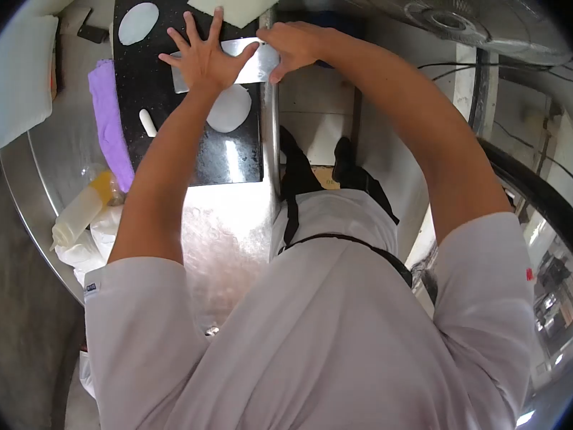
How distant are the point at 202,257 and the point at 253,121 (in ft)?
1.39

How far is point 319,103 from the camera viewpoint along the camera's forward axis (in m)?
1.18

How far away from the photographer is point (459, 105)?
39.0 centimetres

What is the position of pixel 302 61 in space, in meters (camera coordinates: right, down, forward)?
(0.026, -0.238, 0.279)

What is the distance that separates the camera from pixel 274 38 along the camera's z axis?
10.64 inches

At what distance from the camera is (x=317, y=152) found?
129.8 cm

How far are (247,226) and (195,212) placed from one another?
0.52m

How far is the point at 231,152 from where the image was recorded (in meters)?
0.43

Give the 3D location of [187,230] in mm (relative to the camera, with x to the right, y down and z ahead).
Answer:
(-271, 40, 563)

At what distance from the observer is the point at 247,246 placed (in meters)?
0.61

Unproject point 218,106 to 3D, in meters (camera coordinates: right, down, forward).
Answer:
(-0.127, -0.206, 0.366)

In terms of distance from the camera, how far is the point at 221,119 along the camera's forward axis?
0.38m

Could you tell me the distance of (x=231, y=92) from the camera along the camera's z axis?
35.4 centimetres

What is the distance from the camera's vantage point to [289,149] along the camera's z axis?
1.22 m

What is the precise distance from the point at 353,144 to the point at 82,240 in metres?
1.39

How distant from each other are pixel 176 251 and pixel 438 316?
25.3 centimetres
